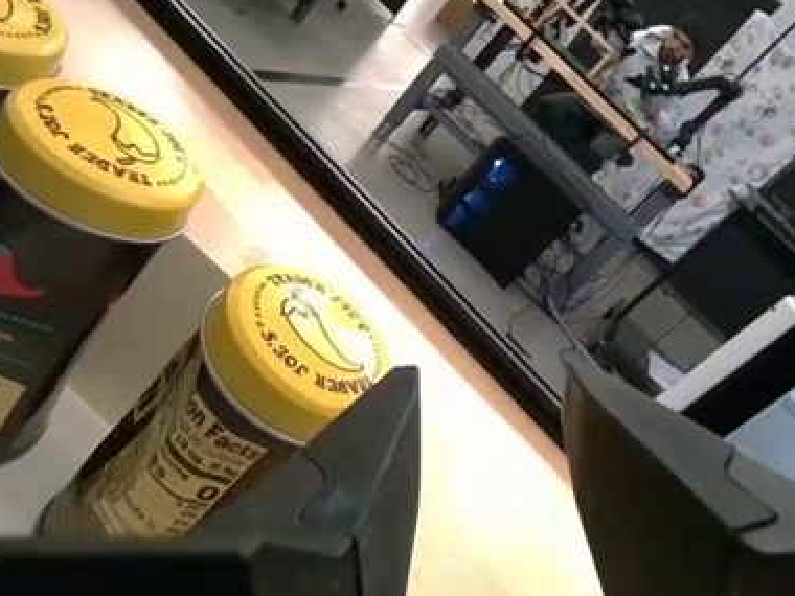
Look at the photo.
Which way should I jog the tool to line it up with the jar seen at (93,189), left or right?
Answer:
left
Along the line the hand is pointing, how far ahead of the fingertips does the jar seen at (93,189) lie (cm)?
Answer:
5.6
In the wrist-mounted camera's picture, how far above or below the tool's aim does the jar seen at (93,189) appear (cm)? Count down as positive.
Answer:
-2.1
